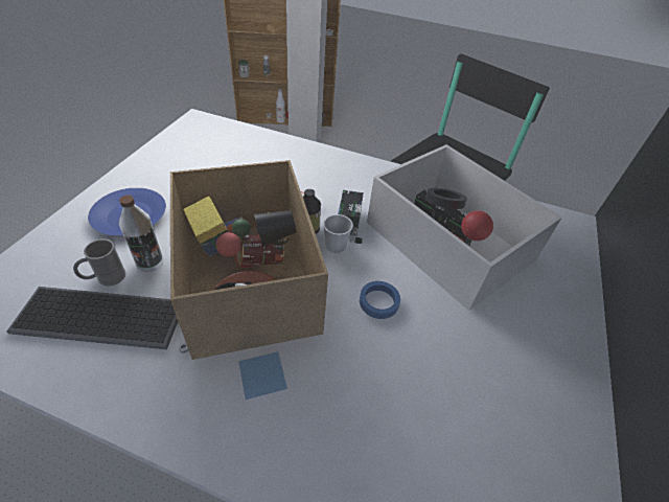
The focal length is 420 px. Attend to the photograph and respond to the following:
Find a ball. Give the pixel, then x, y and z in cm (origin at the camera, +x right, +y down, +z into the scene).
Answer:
[228, 245], at (-24.3, -1.3, 96.4)

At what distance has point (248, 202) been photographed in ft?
3.801

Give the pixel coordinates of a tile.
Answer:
(262,375)

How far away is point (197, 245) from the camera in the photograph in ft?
3.828

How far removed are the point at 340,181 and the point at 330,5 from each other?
5.671 feet

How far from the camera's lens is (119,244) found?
1.155 metres

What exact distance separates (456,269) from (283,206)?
1.653ft

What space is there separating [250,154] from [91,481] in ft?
3.960

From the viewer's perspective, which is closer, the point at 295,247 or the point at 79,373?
the point at 79,373

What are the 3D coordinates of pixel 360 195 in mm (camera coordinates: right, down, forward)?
(76, -166, 1252)

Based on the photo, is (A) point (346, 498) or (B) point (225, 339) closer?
(A) point (346, 498)

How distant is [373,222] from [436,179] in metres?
0.289

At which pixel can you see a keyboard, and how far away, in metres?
[97, 318], 0.970 metres

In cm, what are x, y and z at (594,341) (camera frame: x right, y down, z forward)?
(63.8, 22.2, 103.5)

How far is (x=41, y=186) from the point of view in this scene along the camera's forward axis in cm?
236.0

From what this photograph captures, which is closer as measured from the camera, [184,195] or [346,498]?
[346,498]

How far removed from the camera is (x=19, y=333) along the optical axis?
0.938 m

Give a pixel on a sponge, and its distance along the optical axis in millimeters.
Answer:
(205,221), 977 millimeters

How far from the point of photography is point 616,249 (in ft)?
3.770

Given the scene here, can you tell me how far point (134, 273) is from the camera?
42.85 inches

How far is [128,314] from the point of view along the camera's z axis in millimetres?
983
